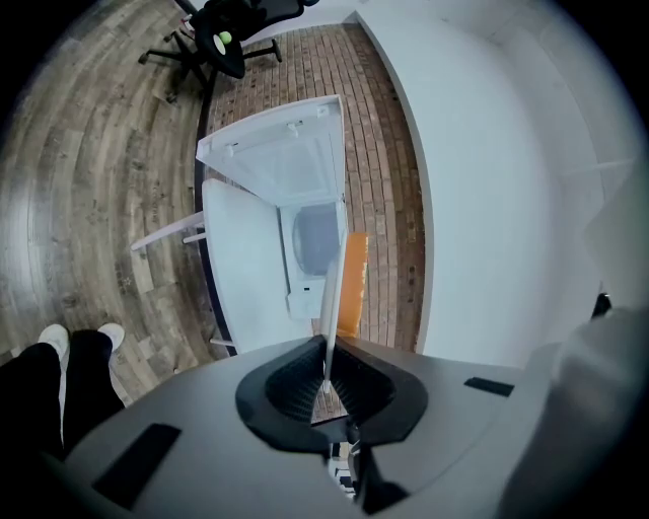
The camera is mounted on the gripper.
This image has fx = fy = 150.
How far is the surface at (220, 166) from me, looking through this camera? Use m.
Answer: 0.231 m
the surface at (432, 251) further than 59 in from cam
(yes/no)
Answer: no
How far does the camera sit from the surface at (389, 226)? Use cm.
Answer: 78.6 cm
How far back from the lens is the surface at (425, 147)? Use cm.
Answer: 56.2 cm
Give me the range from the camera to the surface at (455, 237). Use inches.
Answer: 24.3 in
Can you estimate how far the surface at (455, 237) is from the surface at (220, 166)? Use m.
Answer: 0.932 m
